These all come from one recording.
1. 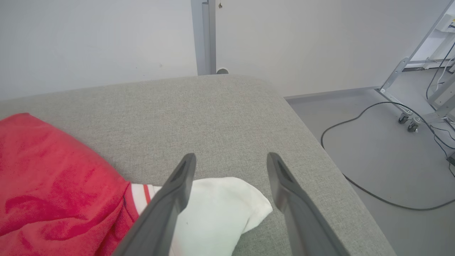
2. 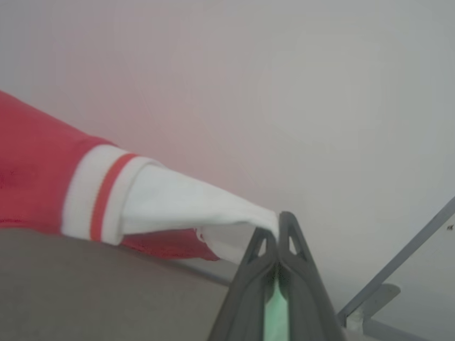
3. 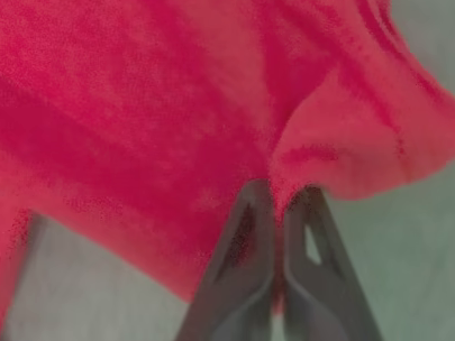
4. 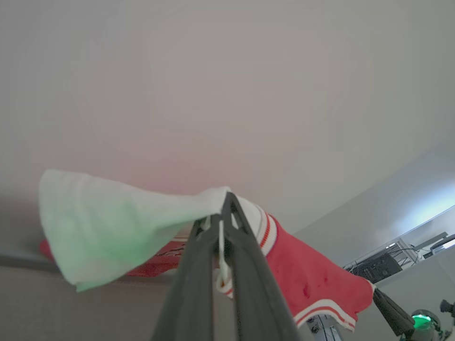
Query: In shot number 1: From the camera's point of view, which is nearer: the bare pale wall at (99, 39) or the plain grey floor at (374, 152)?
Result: the bare pale wall
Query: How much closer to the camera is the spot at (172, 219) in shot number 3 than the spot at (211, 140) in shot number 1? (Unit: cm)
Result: 12.1 centimeters
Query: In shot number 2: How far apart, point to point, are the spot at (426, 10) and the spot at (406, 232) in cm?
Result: 28.1 centimeters
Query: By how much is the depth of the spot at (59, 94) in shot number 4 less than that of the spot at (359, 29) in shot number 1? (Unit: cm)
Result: 43.9 centimeters
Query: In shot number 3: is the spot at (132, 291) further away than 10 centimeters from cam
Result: yes
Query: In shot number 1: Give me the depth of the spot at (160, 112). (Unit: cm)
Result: 28.2 centimeters
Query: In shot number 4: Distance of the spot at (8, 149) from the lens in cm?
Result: 24.4 centimeters
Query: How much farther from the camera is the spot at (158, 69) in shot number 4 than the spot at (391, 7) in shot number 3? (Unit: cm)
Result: 11.2 centimeters
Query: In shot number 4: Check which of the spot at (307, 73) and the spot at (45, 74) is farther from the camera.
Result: the spot at (307, 73)
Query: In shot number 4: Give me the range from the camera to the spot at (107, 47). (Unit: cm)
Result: 21.3 centimeters
